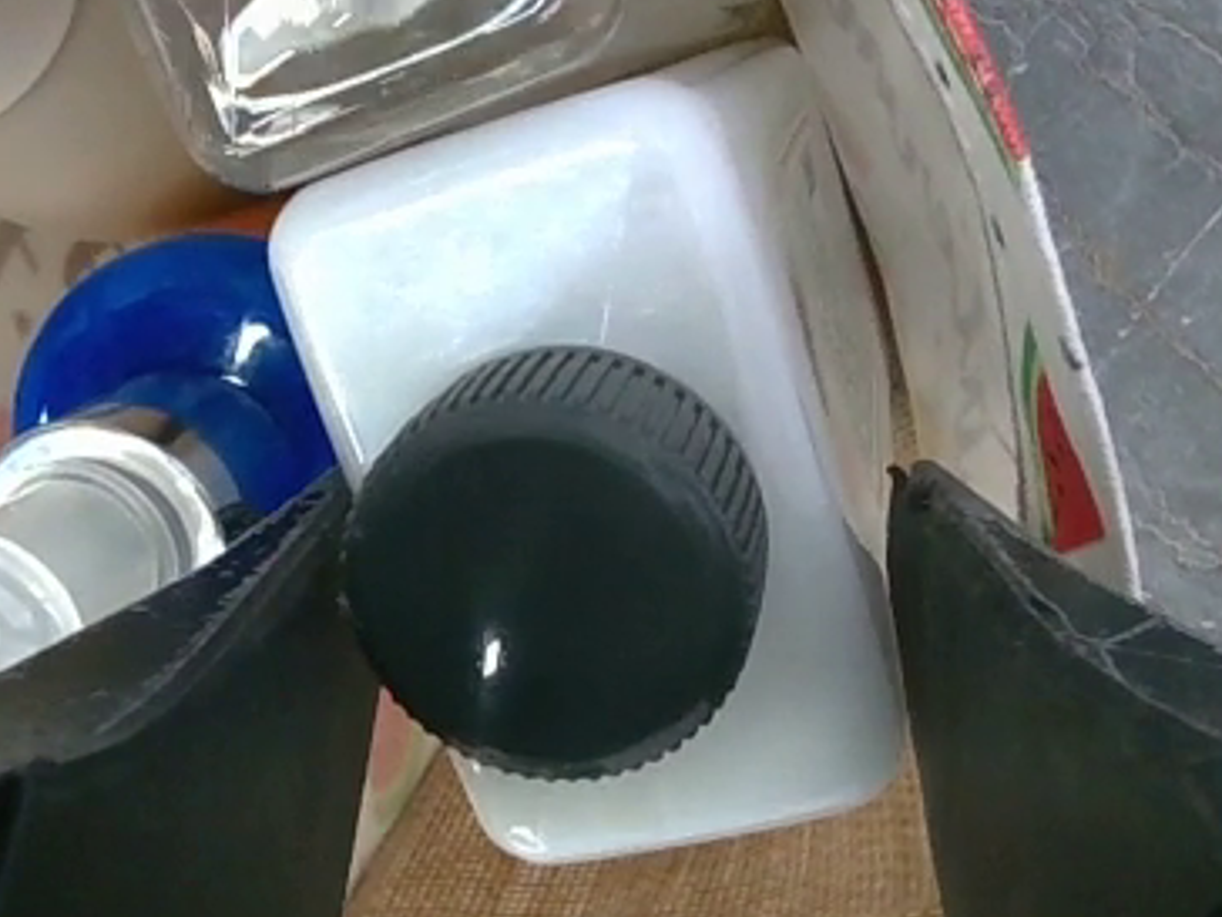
Can I get the width of the dark cap at (x=562, y=525)? Roughly 3.6 cm.
Give the depth of the white bottle at (x=582, y=317) relative to the camera. Roughly 11.8 cm.
